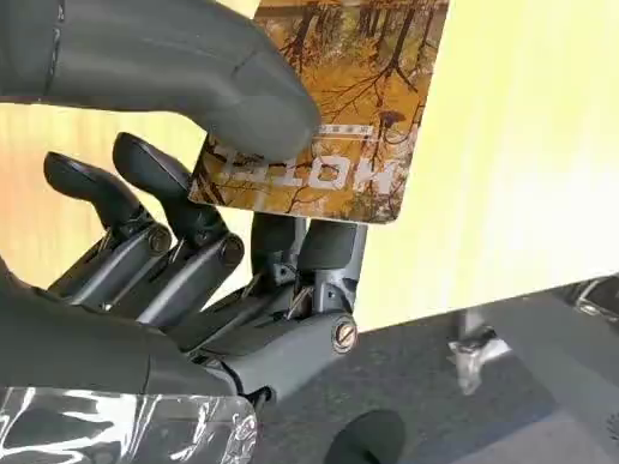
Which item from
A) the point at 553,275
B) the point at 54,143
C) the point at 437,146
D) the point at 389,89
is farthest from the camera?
the point at 553,275

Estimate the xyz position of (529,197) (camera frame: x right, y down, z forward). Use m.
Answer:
(0.168, -0.027, 0.392)

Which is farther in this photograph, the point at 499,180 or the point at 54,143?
the point at 499,180

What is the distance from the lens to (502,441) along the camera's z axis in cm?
191.8

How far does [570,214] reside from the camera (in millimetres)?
424

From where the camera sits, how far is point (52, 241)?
0.24 metres

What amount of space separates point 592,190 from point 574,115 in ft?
0.25

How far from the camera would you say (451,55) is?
312 mm

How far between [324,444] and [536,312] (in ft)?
2.46

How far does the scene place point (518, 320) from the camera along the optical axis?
155.3 cm

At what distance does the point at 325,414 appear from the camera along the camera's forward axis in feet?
4.76

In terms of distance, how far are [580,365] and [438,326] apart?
398 millimetres

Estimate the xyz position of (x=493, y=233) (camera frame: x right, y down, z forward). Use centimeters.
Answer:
(13.7, 0.1, 38.4)

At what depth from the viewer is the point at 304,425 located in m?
1.42

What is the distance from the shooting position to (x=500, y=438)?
1938mm

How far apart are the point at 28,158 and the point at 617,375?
143.4 centimetres

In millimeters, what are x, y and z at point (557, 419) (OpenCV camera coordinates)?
(983, 742, 2061)

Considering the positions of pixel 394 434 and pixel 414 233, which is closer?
pixel 414 233

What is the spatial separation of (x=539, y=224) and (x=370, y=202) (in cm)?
33.5

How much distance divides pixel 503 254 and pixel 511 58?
147 mm

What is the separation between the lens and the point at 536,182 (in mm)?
391

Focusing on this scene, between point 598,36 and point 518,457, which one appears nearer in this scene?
point 598,36

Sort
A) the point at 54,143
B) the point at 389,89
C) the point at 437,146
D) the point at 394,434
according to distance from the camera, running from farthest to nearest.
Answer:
the point at 394,434 > the point at 437,146 > the point at 54,143 > the point at 389,89
